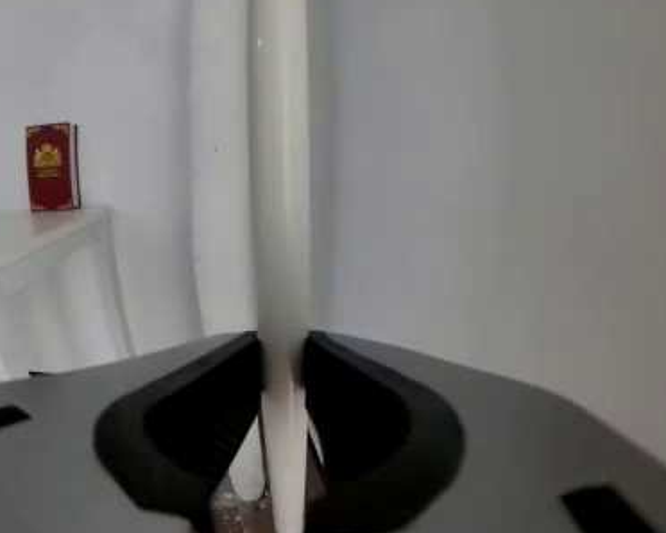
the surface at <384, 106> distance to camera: 30.8cm
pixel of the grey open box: Not found
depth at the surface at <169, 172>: 68.8cm
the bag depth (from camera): Not in frame
